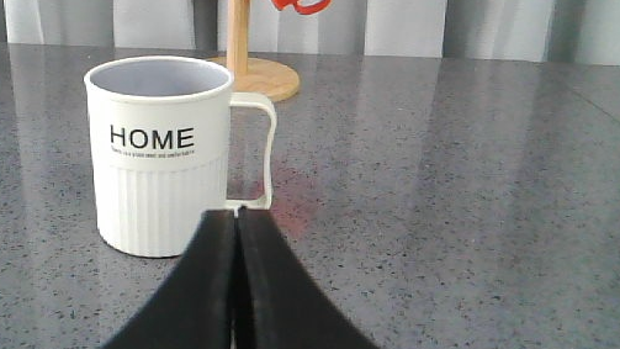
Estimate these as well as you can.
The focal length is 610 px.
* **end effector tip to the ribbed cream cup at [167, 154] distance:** 198 millimeters
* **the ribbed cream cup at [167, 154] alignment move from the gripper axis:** 39 millimeters left and 61 millimeters down
